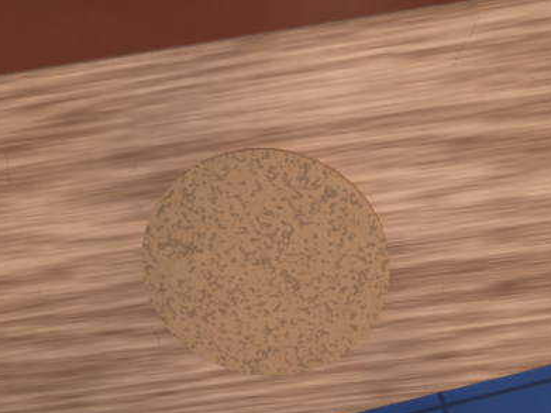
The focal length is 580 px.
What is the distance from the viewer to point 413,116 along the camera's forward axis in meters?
0.20

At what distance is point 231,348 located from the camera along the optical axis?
9.23 inches

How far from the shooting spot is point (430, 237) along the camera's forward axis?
0.21m

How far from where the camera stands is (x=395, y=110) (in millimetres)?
201

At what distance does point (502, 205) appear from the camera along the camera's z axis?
20.8 centimetres

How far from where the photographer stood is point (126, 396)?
0.827 feet

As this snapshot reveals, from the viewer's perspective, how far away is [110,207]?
0.22 m

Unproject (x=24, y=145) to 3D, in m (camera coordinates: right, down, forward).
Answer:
(-0.090, -0.021, 0.219)

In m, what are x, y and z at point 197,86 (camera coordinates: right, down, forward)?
(-0.026, -0.041, 0.206)

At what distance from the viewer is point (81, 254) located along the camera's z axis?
0.758 feet
